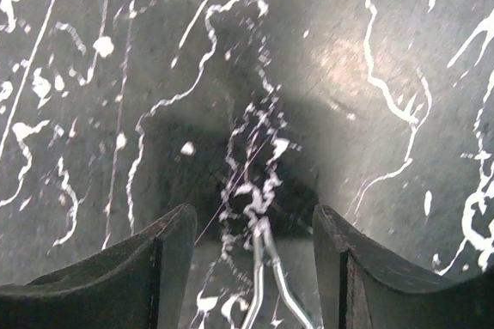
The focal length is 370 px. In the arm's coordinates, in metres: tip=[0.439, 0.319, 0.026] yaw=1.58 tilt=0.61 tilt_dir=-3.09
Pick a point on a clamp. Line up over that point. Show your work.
Clamp: pixel (259, 273)
Spot straight below the gripper: (252, 205)
Error right in the image ≈ 0.002 m
Error up in the image ≈ -0.033 m
Image right, in the arm's axes = (cos(yaw), sin(yaw)) = (cos(1.58), sin(1.58)) = (-0.009, 1.000)
Image up, in the arm's axes = (-sin(yaw), cos(yaw)) = (-1.000, -0.009)
Move = error right × image right + error up × image up = 0.002 × (-0.009, 1.000) + (-0.033) × (-1.000, -0.009) = (0.033, 0.002) m
Goal = tip + move = (0.439, 0.319) + (0.033, 0.002) = (0.472, 0.321) m
Length of the move = √(0.033² + 0.002²) = 0.033 m
Lined up before the move (within 0.02 m)? 0.033 ≥ 0.02, so no
